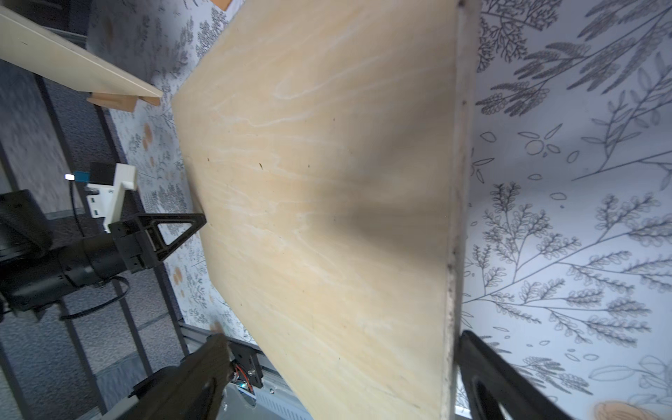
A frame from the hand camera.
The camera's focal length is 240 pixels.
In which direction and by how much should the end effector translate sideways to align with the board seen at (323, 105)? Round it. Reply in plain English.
I need to move sideways to line up with the board seen at (323, 105), and the move is 0.01 meters to the left.
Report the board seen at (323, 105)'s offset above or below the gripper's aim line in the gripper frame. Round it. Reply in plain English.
In the eye-in-hand camera, the up/down gap between the gripper's aim and the board seen at (323, 105) is 0.08 meters up.
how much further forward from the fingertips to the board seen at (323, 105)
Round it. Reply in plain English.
Measured along the approach axis, the fingertips are short of the board seen at (323, 105) by 0.06 meters.
